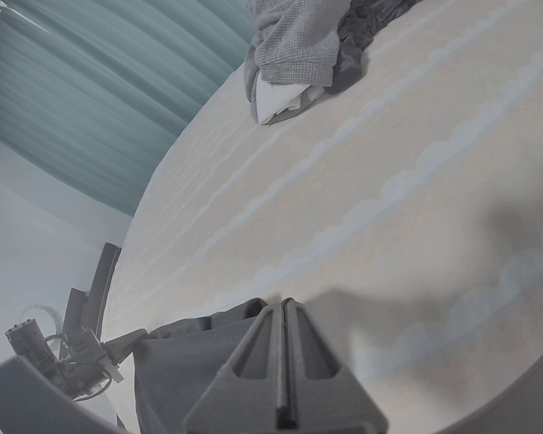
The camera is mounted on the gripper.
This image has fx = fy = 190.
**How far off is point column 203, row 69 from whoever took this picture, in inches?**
44 inches

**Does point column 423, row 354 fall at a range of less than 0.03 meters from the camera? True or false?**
False

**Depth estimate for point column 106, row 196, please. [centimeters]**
192 centimeters

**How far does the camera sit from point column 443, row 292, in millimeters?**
67 millimeters

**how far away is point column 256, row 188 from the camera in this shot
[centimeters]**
21 centimeters

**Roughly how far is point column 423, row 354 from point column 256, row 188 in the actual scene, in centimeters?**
19 centimeters

